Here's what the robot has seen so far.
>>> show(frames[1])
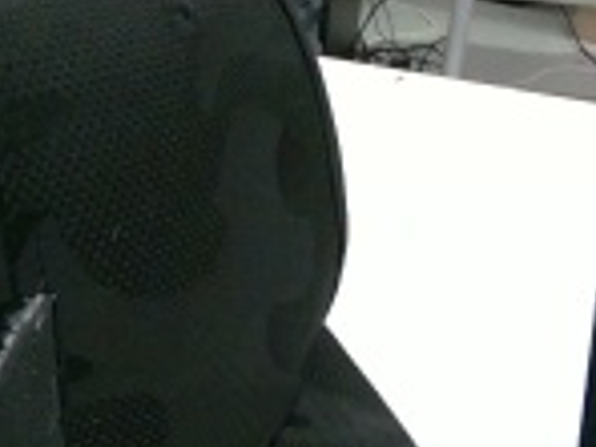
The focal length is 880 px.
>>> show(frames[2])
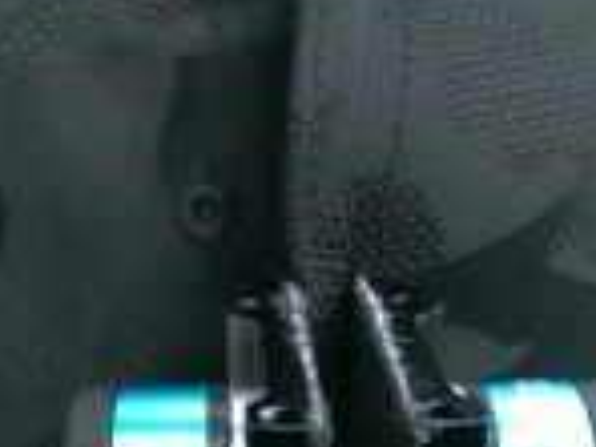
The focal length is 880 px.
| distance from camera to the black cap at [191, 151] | 98 mm |
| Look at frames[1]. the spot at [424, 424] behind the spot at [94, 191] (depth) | 66 mm |
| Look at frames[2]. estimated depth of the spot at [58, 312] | 100 mm |
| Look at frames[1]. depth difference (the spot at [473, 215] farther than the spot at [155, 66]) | 161 mm |
